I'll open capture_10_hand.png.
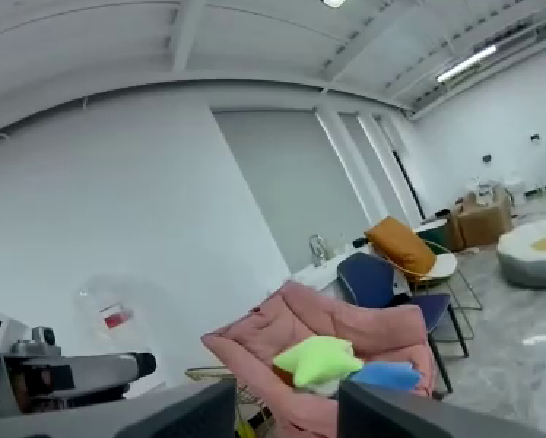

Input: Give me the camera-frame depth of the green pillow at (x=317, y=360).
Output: About 0.63 metres.
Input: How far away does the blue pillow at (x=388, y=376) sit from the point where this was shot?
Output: About 0.51 metres.
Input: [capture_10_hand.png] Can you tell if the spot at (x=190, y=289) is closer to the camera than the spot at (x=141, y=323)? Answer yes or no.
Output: No.
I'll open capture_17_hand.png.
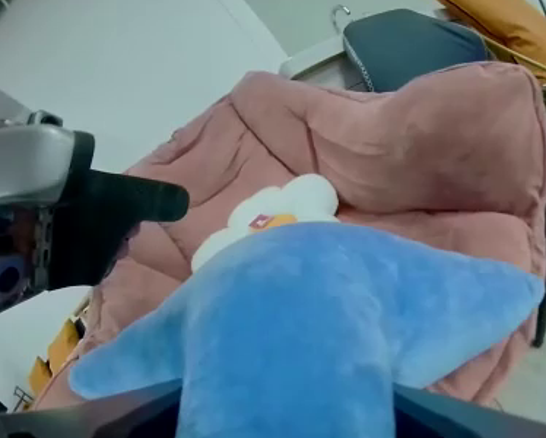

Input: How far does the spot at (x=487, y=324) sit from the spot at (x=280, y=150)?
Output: About 0.54 metres.
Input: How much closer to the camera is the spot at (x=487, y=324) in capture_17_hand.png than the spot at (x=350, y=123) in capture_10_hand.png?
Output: 3.21 metres.
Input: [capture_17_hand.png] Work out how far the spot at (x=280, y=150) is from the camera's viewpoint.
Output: About 0.56 metres.
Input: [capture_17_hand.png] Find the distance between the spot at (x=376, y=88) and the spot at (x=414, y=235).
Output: About 0.38 metres.
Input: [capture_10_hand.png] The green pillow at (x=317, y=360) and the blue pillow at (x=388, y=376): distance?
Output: About 0.24 metres.
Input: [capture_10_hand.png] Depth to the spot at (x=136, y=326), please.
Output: About 0.96 metres.
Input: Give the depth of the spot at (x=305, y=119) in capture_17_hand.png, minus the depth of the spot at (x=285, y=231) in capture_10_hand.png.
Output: -1.44 metres.
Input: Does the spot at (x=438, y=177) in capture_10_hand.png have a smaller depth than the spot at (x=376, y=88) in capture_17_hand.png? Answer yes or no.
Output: No.
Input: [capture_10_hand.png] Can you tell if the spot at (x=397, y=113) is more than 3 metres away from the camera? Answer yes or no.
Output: Yes.
